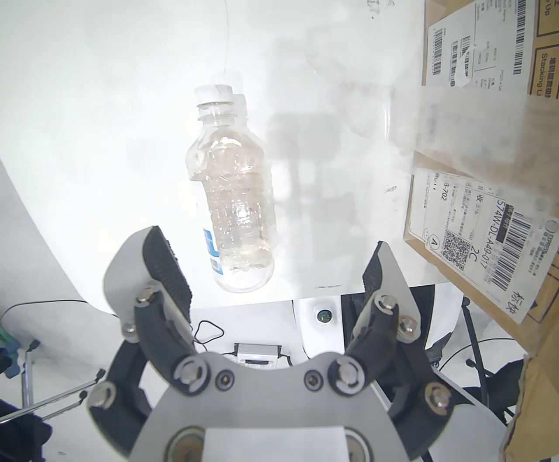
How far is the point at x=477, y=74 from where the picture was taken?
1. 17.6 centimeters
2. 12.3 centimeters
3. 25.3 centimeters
2. 12.3 centimeters
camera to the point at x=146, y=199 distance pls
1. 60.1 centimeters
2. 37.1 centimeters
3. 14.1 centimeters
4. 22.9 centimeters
4. 22.9 centimeters
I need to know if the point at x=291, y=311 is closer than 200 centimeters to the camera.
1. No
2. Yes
2. Yes
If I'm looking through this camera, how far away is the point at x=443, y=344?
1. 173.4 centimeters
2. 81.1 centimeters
2. 81.1 centimeters
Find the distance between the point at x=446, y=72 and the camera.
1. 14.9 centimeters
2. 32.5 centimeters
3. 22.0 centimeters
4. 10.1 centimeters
1. 14.9 centimeters
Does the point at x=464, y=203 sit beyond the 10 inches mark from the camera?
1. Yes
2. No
2. No
